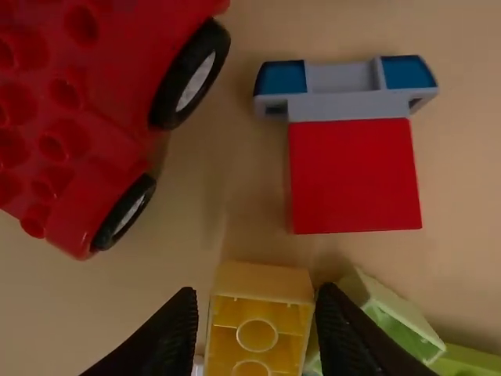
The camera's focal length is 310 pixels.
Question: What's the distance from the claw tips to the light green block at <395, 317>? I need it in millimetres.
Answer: Roughly 41 mm.

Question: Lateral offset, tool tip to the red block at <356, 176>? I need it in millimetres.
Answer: It comes to 25 mm right.

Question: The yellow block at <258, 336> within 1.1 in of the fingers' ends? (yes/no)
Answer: Yes.

